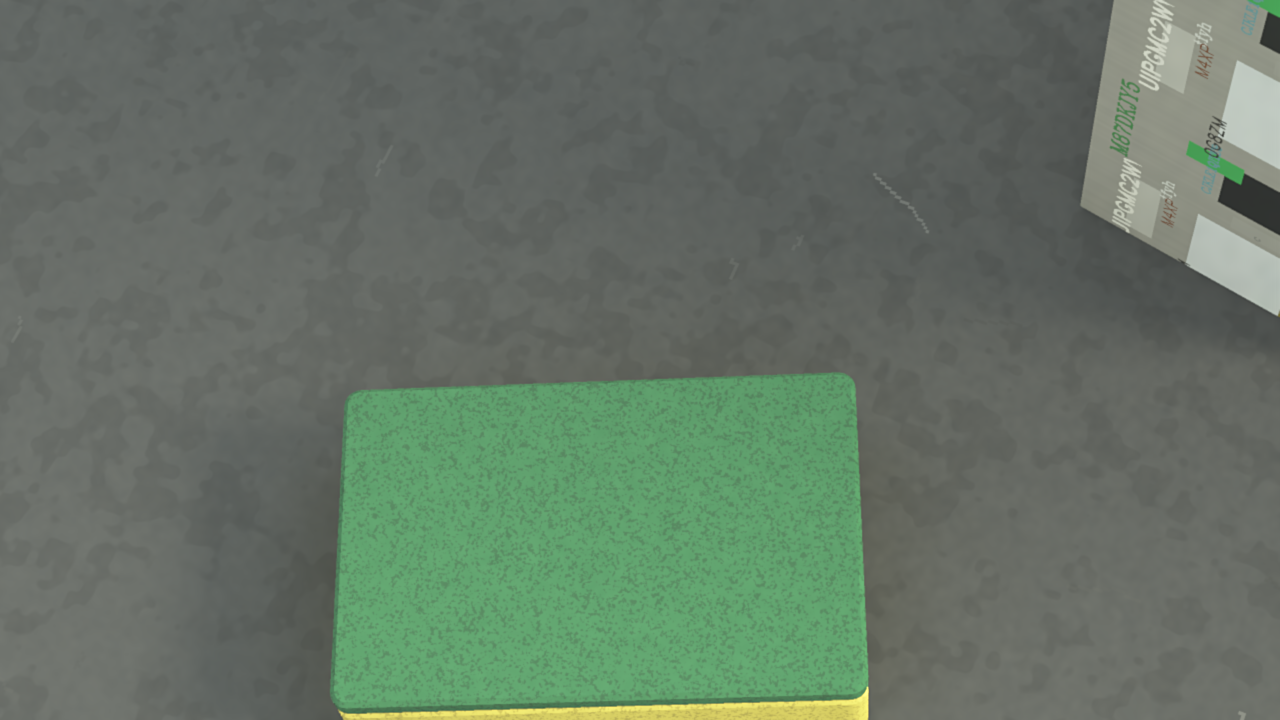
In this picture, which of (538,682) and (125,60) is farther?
(125,60)

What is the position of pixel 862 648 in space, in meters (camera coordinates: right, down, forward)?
(0.045, 0.059, 0.514)

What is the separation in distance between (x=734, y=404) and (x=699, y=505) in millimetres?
24

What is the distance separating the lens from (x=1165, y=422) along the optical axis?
0.56m

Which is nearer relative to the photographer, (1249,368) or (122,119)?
(1249,368)

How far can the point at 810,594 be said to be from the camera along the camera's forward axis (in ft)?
1.71

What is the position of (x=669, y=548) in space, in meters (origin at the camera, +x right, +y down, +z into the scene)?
(0.006, 0.039, 0.527)

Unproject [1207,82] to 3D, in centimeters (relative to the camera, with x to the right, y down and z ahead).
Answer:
(11.5, -5.6, 51.1)

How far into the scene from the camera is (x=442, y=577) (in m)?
0.53

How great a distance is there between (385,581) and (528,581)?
0.099ft

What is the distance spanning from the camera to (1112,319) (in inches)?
22.59

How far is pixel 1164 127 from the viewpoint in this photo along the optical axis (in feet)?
1.76

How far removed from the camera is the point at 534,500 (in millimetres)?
534

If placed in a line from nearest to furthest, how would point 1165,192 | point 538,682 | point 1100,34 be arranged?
point 538,682, point 1165,192, point 1100,34

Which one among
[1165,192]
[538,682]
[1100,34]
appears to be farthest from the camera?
[1100,34]

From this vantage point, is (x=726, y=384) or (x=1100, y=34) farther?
(x=1100, y=34)

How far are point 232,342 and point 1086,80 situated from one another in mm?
211

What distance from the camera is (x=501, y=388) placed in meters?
0.55

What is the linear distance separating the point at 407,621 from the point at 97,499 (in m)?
0.09

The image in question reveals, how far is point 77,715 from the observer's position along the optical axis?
55.3 centimetres

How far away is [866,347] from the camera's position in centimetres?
57.6

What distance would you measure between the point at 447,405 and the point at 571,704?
0.237 ft

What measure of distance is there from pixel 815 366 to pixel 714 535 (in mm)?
64
